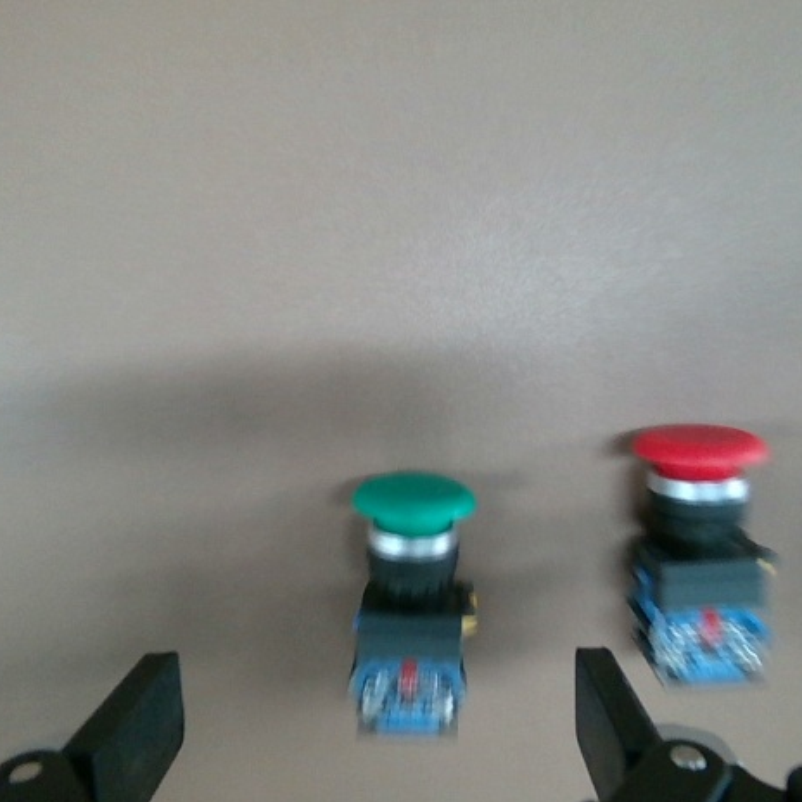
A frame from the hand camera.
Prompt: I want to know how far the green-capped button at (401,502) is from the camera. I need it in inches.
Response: Approx. 7.9 inches

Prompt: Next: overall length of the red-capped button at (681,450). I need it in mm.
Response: Approx. 37 millimetres

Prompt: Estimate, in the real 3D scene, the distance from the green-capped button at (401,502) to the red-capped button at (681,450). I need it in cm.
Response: Approx. 8.5 centimetres

